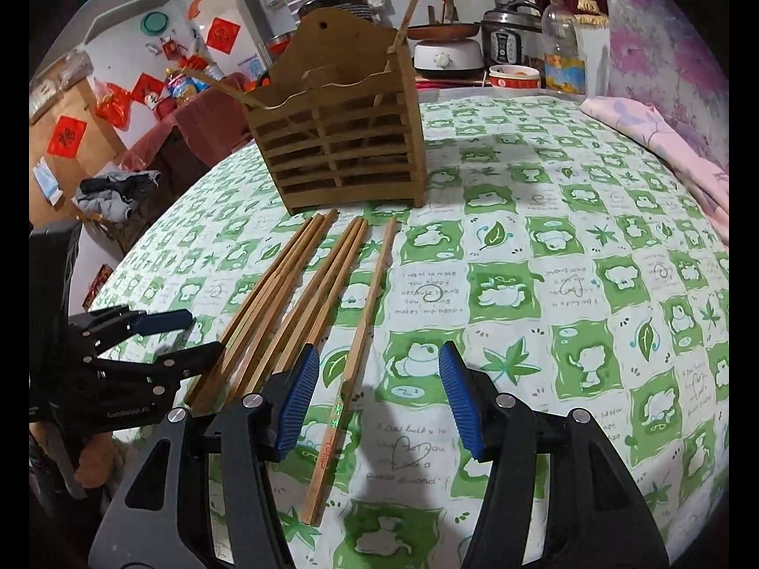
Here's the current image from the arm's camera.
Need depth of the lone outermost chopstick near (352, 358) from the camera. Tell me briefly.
Approximately 142mm.
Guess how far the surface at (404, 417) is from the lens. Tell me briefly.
Close to 119mm.
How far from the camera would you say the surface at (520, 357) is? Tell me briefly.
The surface at (520, 357) sits about 122mm away.
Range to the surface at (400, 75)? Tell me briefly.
It's 148mm away.
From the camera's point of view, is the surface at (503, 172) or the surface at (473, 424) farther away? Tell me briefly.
The surface at (503, 172), it's more distant.
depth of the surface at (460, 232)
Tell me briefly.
It's roughly 191mm from the lens.
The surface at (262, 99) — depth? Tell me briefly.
Roughly 195mm.
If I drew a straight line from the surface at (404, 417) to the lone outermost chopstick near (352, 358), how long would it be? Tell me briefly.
My estimate is 43mm.
